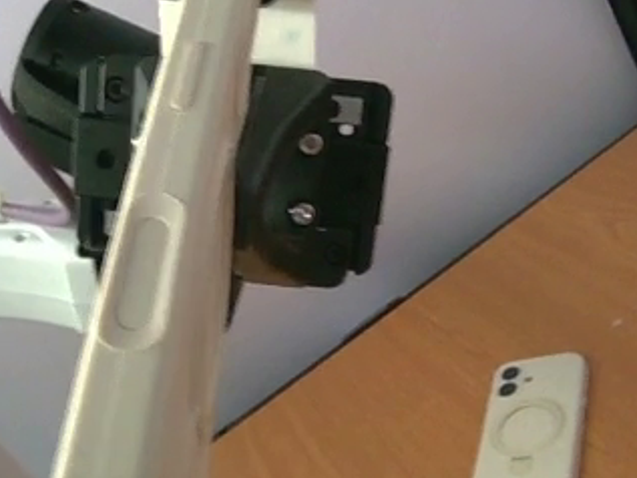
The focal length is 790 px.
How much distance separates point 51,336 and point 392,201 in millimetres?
407

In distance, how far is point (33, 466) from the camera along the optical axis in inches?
34.00

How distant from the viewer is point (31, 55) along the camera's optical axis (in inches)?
12.22

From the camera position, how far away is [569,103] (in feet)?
3.06

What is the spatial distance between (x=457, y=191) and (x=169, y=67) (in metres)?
0.81

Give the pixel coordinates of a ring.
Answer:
(529, 436)

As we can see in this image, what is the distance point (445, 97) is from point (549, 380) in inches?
14.63

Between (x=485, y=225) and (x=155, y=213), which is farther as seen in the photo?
(x=485, y=225)

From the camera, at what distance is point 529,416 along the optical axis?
23.98 inches

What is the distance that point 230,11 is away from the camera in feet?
0.49

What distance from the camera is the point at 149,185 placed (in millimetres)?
125

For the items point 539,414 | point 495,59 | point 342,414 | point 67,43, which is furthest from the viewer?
point 495,59

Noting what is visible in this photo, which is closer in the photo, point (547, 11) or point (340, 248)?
point (340, 248)

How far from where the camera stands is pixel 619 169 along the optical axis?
82.8 centimetres

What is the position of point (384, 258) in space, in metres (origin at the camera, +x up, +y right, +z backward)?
(-0.023, 0.075, -0.923)

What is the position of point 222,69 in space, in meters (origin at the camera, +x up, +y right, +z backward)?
(0.031, -0.018, -0.143)

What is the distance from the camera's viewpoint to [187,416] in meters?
0.12

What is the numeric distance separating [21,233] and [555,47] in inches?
27.64
